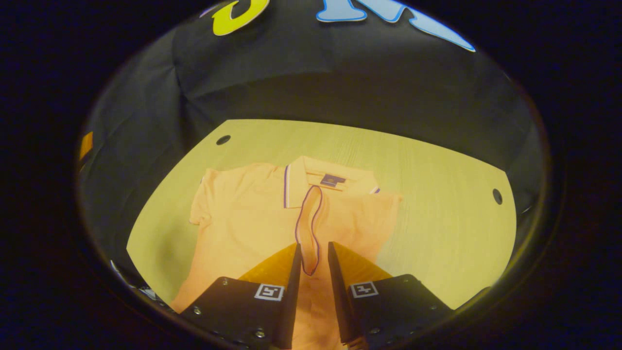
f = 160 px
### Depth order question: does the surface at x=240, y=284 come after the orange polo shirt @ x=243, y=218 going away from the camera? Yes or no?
No.

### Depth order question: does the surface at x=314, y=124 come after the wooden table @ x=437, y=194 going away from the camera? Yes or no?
Yes.

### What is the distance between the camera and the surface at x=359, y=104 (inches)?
Maybe 13.1 inches.

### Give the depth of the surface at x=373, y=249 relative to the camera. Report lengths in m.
The depth is 0.167 metres.

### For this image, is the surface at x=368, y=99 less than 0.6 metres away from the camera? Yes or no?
Yes.

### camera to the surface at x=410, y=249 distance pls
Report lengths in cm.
The depth is 16.8 centimetres.

